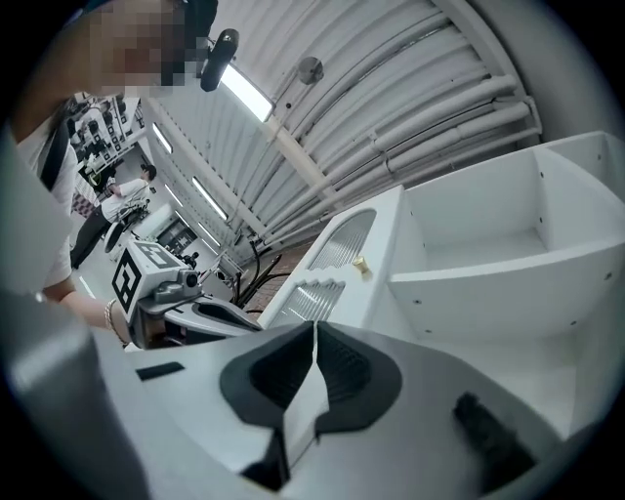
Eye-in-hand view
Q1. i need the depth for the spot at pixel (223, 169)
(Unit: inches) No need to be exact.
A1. About 96 in.

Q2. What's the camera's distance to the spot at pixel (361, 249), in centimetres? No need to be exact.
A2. About 29 cm.

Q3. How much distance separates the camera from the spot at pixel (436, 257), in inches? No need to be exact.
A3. About 16 in.

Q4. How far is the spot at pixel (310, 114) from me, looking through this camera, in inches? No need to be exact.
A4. About 44 in.

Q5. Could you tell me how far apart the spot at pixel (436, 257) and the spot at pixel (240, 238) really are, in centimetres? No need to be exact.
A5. About 406 cm.

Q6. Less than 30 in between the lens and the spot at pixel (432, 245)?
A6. Yes.

